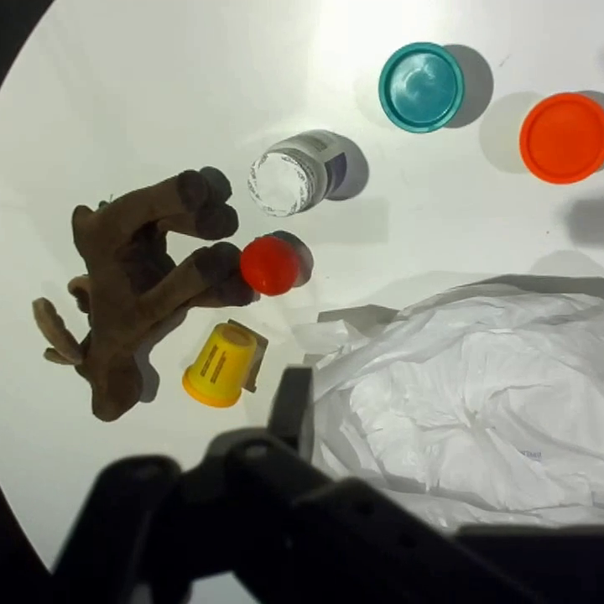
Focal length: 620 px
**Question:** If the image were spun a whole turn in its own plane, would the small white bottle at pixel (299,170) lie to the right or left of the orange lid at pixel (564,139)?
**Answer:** left

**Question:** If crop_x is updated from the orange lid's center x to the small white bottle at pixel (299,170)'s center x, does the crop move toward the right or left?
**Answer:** left

